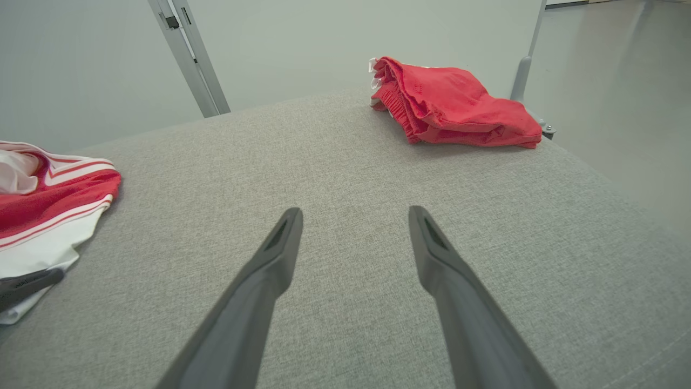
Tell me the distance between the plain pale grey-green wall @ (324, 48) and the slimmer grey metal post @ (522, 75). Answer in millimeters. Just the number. 708
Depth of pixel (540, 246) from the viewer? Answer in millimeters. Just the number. 188
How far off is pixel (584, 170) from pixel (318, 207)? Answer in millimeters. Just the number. 251
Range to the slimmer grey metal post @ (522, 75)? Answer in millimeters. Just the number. 892
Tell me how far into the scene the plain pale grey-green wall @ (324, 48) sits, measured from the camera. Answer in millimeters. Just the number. 653
